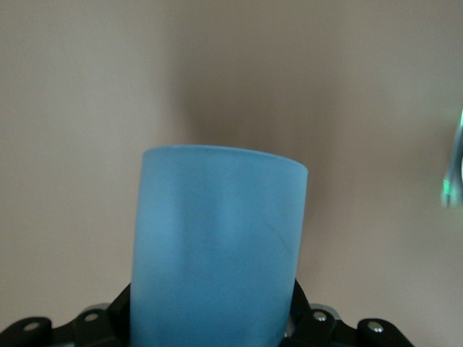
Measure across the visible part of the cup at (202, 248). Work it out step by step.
Physical size ≈ 6.9 cm
Edges: (135, 242), (297, 257)
Apparent size = √((297 - 135)² + (257 - 242)²) = 163 px
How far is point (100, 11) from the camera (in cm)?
31.3
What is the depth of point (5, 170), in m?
0.332
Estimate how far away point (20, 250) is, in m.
0.360
